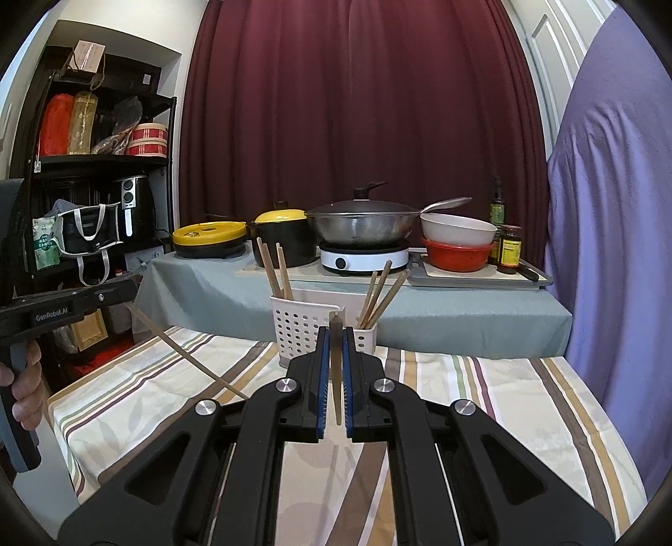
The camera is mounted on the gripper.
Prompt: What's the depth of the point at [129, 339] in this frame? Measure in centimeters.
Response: The point at [129, 339] has a depth from the camera of 81.7 cm.

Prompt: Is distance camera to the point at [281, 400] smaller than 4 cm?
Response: No

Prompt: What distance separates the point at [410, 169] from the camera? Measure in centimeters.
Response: The point at [410, 169] appears at a camera distance of 95.5 cm.

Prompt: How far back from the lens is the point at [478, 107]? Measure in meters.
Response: The z-distance from the camera to the point at [478, 107] is 0.791 m.

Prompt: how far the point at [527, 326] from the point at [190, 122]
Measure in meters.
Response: The estimated distance from the point at [190, 122] to the point at [527, 326] is 1.638 m.

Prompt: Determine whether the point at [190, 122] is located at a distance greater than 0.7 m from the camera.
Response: Yes

